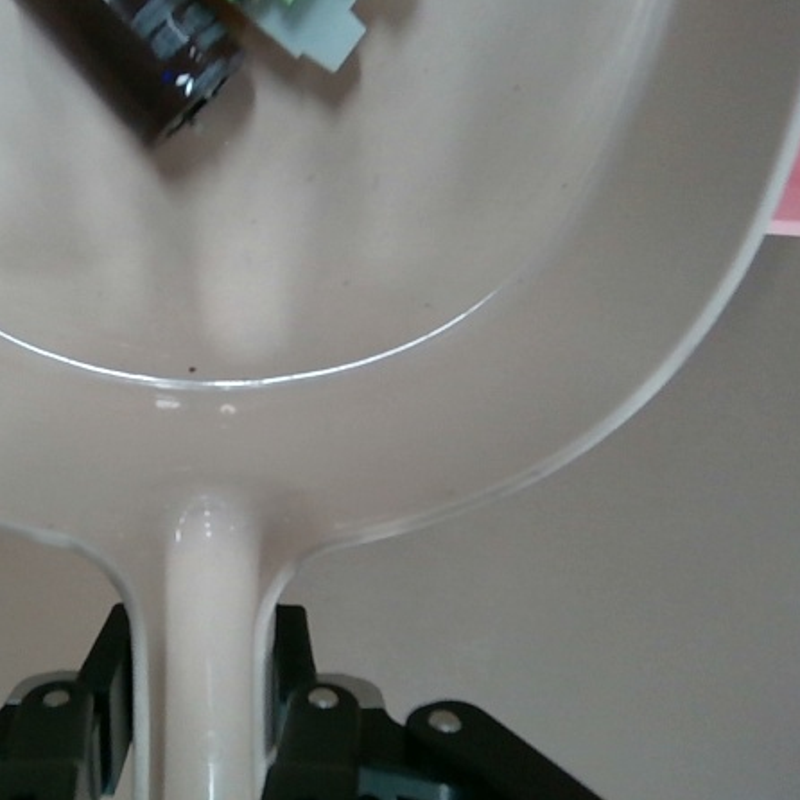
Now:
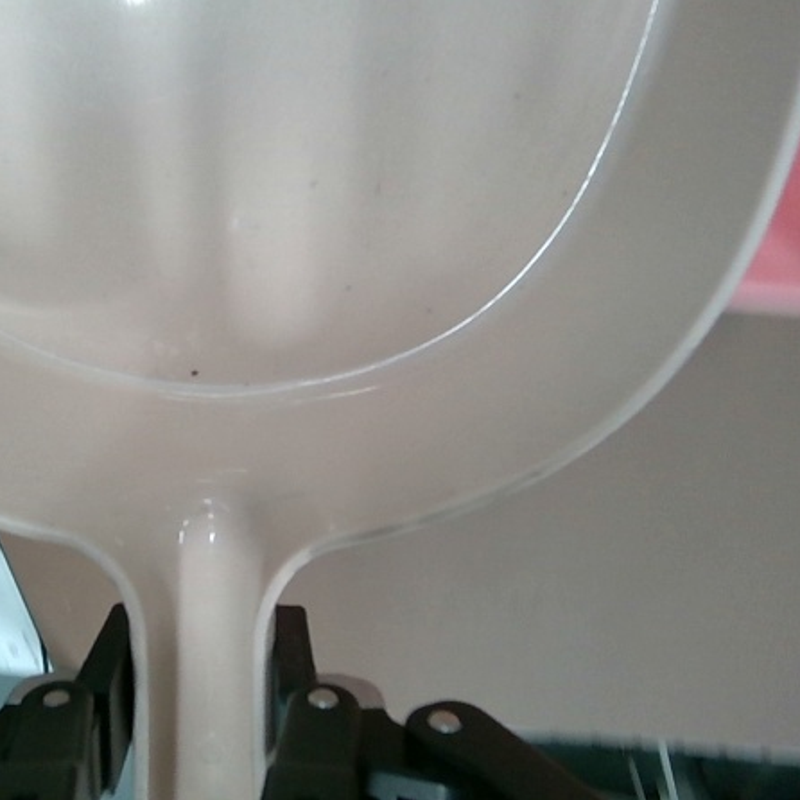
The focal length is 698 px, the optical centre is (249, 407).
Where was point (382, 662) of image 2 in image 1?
hidden
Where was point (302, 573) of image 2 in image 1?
hidden
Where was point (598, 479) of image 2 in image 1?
[575, 520]
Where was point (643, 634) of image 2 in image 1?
[620, 705]
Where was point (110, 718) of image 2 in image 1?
on the gripper
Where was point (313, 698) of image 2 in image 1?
on the gripper
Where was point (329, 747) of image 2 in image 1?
on the gripper
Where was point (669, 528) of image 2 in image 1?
[659, 578]
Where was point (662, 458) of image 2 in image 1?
[655, 491]
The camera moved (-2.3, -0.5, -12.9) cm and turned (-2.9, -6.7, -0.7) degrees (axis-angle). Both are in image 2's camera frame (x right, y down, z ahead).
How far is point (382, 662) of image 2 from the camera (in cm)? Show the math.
Same point in image 1: hidden, so can't triangulate
Depth ≈ 66.5 cm
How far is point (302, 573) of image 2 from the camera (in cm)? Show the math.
Same point in image 1: hidden, so can't triangulate
Depth ≈ 60.5 cm
